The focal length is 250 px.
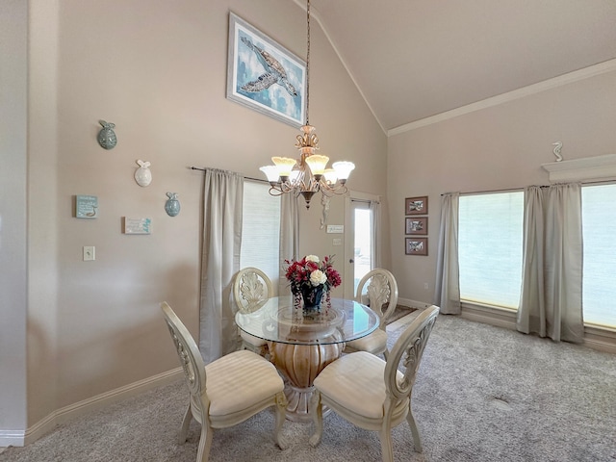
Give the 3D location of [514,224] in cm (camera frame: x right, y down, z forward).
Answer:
(312, -9, 379)

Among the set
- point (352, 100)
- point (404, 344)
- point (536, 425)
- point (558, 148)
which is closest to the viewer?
point (404, 344)

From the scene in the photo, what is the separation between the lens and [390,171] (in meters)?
5.23

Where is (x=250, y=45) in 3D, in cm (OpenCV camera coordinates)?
(-68, -219, 296)

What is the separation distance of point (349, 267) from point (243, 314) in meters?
2.52

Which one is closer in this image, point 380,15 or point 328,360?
point 328,360

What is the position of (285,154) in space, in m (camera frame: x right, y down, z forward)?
(-0.31, -1.03, 3.38)

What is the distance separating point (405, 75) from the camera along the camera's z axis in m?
4.10

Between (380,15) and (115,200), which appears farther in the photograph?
(380,15)

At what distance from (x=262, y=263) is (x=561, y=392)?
319 centimetres

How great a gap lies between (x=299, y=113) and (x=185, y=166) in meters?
1.83

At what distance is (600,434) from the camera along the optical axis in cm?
179

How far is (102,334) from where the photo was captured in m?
2.04

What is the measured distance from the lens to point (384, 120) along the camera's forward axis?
5070mm

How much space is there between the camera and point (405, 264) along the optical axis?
4.98 m

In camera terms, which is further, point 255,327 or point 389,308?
point 389,308

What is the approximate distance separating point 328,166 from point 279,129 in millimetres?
1073

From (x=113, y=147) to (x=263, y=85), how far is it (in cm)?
186

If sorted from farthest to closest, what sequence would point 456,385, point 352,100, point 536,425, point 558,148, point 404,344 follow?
1. point 352,100
2. point 558,148
3. point 456,385
4. point 536,425
5. point 404,344

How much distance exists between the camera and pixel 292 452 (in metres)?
1.61

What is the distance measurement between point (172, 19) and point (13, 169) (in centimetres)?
186

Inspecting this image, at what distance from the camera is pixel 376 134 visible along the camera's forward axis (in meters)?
5.02

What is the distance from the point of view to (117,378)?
2119 millimetres
